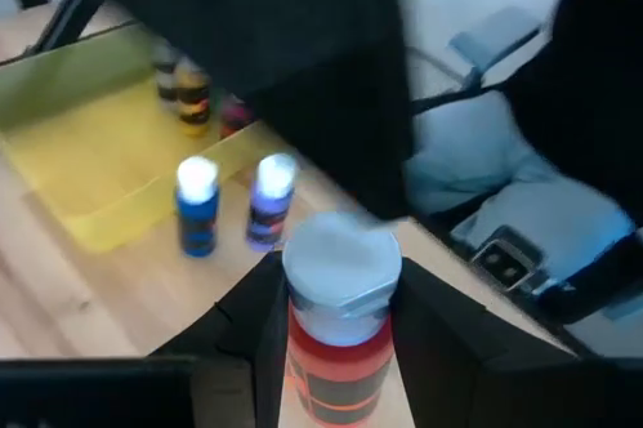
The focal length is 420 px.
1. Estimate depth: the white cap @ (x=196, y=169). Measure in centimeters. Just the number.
29.9
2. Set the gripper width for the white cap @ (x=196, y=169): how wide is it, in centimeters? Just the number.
2.7
